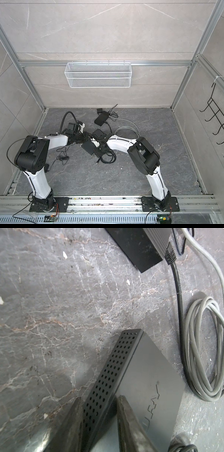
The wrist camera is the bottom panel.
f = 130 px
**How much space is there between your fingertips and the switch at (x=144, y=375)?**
4.7 centimeters

